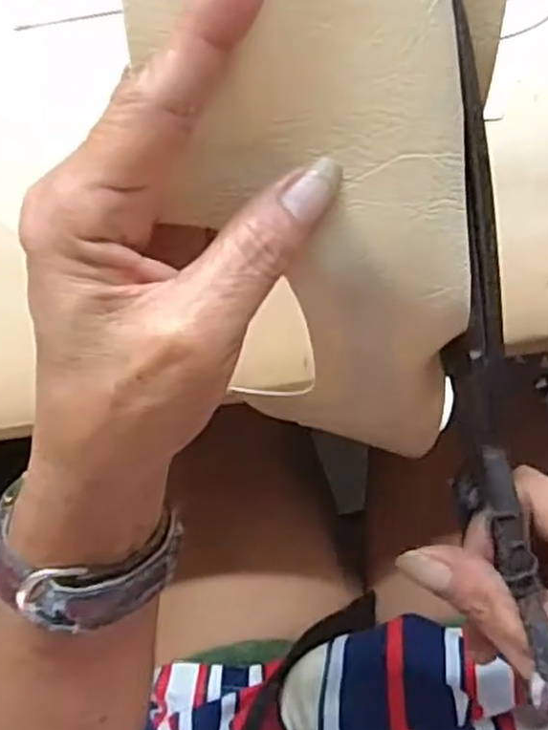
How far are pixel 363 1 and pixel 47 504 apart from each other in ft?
0.488

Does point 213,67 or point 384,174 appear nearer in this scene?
point 213,67

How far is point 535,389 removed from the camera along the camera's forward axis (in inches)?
42.55

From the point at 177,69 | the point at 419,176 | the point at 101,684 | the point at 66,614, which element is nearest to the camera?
the point at 177,69

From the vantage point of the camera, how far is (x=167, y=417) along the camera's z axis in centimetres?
18.5

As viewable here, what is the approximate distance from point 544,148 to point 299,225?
17.3 cm

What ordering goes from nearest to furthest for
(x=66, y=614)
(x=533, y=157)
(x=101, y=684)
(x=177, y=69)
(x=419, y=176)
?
(x=177, y=69)
(x=419, y=176)
(x=66, y=614)
(x=101, y=684)
(x=533, y=157)

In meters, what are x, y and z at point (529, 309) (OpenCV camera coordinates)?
(0.106, -0.023, 0.305)

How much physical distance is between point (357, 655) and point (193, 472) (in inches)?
5.80

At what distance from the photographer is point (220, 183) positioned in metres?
0.189

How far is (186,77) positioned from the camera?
0.156 metres

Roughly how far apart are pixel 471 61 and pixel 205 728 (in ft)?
1.268

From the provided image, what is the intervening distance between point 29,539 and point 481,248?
14.6cm

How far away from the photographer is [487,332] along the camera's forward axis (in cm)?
20.9

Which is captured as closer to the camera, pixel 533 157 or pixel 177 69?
pixel 177 69

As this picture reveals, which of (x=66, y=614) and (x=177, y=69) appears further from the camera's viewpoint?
(x=66, y=614)

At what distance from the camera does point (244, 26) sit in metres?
0.157

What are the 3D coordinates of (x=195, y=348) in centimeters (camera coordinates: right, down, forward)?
(-1.7, -0.4, 17.2)

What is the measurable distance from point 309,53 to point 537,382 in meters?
0.988

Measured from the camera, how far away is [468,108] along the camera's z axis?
0.568 feet

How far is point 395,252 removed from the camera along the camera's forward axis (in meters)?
0.196

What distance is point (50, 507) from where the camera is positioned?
0.207 metres

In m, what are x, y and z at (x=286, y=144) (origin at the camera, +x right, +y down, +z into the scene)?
(0.003, -0.055, 0.184)
